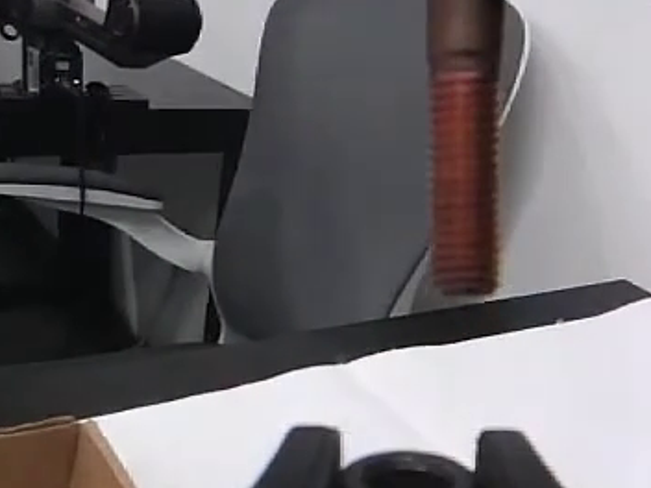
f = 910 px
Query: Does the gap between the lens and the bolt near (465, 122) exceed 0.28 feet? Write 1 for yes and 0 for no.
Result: 1
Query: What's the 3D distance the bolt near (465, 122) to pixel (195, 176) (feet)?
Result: Best guess: 4.5 feet.
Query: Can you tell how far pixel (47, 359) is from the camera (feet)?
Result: About 6.6 feet.
